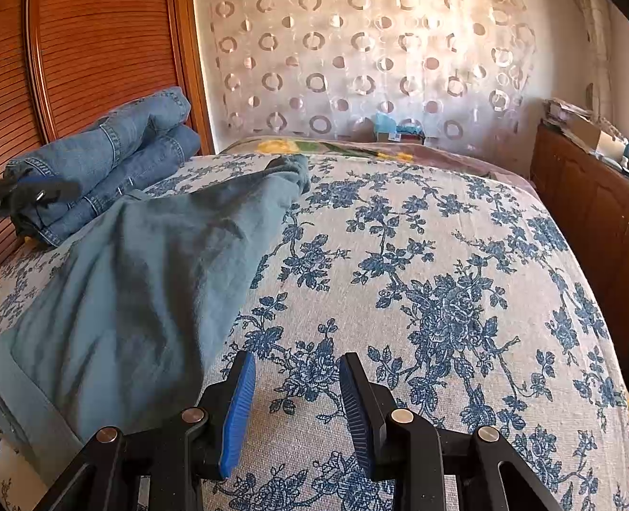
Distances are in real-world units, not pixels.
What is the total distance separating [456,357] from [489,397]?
0.095 ft

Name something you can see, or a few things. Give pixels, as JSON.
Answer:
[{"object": "wooden slatted wardrobe", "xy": [99, 46]}]

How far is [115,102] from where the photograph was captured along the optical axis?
751 mm

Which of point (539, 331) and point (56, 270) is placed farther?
point (56, 270)

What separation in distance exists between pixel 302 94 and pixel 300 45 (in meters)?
0.364

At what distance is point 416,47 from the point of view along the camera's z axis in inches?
57.71

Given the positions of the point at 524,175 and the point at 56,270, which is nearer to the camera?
the point at 56,270

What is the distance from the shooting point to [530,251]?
211mm

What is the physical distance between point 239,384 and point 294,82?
2.095 m

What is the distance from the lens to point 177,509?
38 millimetres

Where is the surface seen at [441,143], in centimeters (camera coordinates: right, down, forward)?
(84.6, -76.7, 176.9)

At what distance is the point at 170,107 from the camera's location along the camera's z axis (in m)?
0.346

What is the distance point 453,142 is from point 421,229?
6.153 feet

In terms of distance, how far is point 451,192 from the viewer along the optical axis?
0.960 feet

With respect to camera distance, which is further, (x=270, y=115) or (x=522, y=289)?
(x=270, y=115)

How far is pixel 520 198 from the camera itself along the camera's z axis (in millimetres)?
292

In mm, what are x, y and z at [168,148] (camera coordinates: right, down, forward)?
(-199, -156, 361)

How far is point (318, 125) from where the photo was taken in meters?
1.931
